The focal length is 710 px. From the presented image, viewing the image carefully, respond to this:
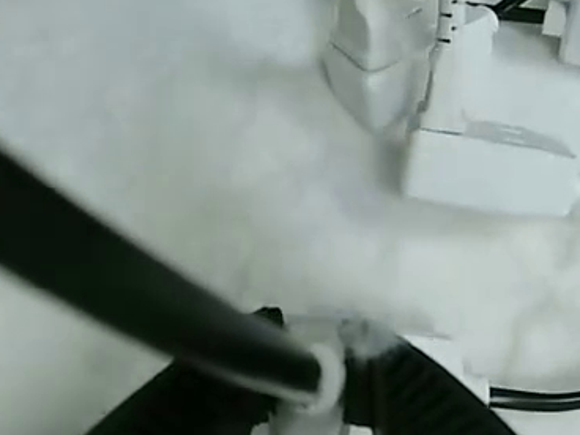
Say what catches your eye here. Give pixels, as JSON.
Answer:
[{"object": "white plug", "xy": [309, 408]}]

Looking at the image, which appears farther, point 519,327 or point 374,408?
point 519,327

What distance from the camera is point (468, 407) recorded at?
10.4cm

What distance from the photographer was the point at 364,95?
22.2cm

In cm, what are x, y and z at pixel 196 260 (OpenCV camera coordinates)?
(-2.8, 1.3, 21.8)

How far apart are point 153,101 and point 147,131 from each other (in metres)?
0.01

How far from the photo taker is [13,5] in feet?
0.89

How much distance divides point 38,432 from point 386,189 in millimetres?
122

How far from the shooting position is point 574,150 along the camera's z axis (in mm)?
228

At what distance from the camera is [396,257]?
214 mm

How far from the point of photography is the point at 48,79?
0.833 feet

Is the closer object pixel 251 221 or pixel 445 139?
pixel 445 139

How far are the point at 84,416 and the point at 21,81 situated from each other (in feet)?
0.40

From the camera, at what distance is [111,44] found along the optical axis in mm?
260

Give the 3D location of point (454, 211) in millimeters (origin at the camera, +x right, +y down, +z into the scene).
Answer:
(52, -2, 220)

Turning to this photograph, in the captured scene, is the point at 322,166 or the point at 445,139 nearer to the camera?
the point at 445,139

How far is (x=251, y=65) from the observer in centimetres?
25.2

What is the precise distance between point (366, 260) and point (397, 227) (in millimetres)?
15
